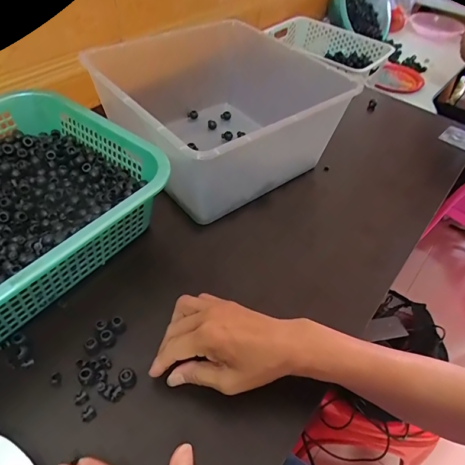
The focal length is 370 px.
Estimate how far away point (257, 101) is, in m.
0.514
